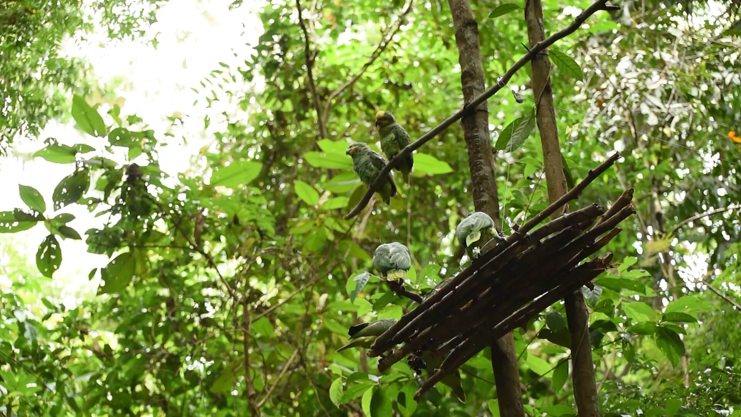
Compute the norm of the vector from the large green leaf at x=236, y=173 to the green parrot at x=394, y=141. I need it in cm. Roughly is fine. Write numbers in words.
One hundred eight centimetres.

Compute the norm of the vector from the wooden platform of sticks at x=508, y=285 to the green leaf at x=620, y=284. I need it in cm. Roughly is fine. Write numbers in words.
Fifty-nine centimetres.

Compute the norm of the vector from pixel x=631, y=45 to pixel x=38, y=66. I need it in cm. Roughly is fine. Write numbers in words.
Three hundred eighty centimetres.

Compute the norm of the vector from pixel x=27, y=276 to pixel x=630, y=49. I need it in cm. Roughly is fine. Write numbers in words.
Four hundred four centimetres.

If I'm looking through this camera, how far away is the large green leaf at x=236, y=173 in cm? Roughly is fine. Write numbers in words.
Four hundred fifty-seven centimetres.

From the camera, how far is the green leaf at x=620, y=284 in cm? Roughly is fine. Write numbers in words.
Three hundred thirty centimetres.

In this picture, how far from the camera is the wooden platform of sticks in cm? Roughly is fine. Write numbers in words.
Two hundred ninety-four centimetres.

